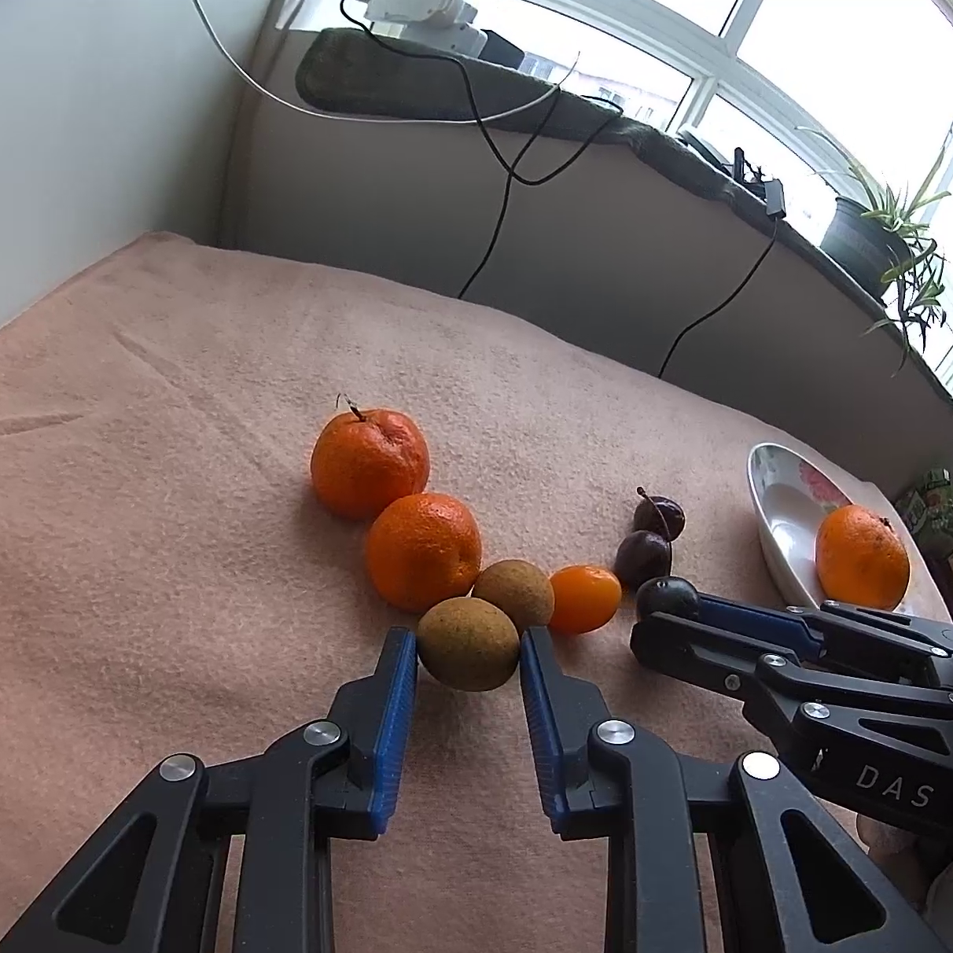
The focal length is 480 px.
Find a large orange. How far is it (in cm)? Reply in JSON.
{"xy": [370, 458], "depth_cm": 15.1}
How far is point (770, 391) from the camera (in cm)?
51.8
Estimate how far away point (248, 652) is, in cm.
12.1
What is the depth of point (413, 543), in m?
0.137
